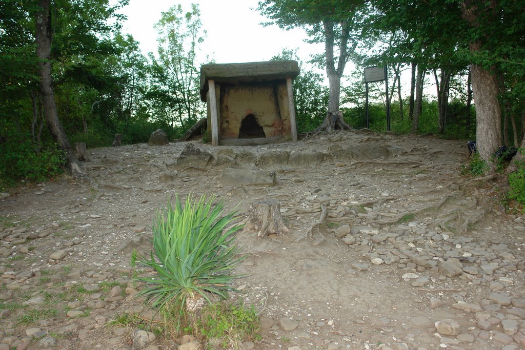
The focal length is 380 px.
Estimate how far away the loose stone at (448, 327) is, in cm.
311.1
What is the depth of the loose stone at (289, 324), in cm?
323.6
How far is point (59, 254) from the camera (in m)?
4.492
